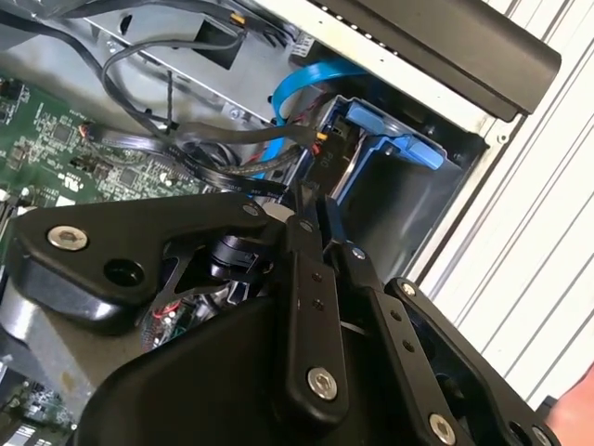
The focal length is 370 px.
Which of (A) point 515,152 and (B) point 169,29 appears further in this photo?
(A) point 515,152

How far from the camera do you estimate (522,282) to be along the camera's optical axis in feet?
1.14

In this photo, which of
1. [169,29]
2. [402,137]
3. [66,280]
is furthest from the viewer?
[169,29]

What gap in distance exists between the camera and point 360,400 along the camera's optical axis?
0.07 meters

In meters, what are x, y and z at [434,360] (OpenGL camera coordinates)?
(0.039, -0.039, -0.102)

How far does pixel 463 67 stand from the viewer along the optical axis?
0.15m

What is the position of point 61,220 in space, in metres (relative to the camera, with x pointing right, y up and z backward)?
(-0.047, 0.000, -0.074)

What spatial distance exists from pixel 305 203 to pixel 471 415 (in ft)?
0.29

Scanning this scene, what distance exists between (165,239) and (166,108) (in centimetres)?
24.8

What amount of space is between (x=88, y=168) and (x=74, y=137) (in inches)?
1.05

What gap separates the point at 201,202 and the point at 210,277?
2.2 cm

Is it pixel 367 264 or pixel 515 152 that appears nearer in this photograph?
pixel 367 264

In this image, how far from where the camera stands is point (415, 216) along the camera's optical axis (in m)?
0.20

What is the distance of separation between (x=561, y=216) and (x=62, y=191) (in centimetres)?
43.7

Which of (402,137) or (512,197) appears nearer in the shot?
(402,137)

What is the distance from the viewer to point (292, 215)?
131 mm

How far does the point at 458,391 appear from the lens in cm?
9.3

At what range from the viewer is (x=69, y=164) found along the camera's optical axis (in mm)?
294

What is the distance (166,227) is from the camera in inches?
3.48

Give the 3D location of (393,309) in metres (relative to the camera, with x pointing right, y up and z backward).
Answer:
(0.026, -0.023, -0.097)

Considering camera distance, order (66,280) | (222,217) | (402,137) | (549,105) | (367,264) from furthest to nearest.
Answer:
(549,105)
(402,137)
(367,264)
(222,217)
(66,280)

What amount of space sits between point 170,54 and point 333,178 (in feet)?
0.40

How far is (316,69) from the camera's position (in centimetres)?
15.3
